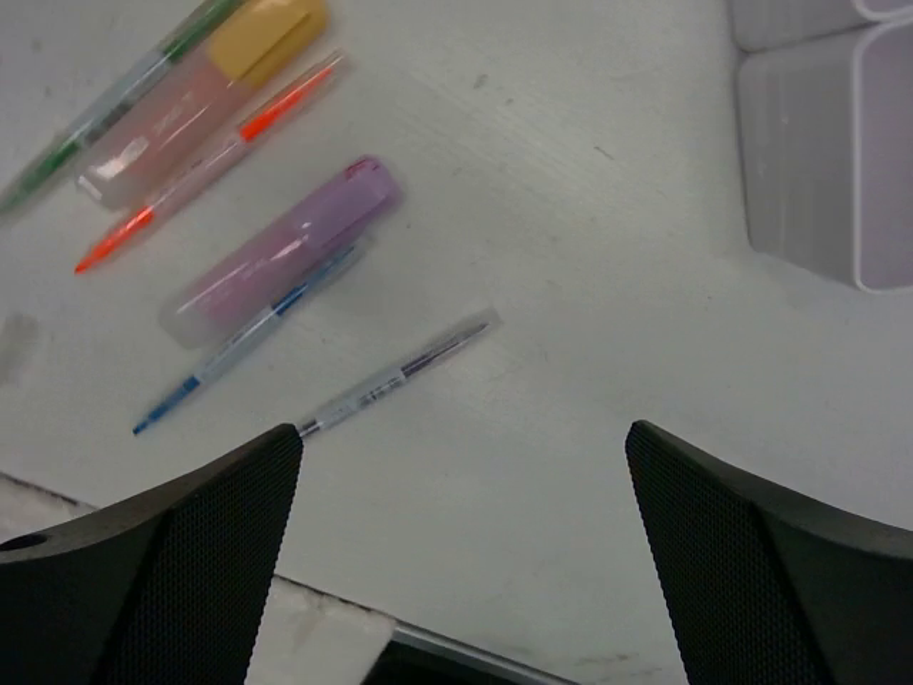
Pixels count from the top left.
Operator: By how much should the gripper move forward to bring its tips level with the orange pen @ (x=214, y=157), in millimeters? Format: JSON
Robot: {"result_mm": 123}
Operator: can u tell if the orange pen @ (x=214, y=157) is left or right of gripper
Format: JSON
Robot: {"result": "left"}
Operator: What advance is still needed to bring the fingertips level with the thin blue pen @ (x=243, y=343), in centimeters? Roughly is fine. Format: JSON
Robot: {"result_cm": 8}
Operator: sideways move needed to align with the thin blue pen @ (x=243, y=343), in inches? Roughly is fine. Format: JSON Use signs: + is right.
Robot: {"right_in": -4}
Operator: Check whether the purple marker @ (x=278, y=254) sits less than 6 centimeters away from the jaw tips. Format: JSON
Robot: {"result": false}
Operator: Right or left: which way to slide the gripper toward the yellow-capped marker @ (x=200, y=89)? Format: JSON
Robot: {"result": "left"}
